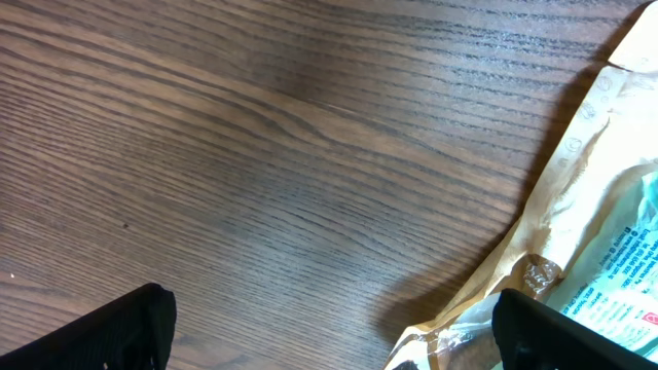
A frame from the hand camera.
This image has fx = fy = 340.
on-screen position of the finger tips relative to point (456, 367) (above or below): above
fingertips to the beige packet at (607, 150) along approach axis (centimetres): 5.0
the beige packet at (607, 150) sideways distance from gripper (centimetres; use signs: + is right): 10.7
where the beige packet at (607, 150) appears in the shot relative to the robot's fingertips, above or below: above
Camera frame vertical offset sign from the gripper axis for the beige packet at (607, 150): up
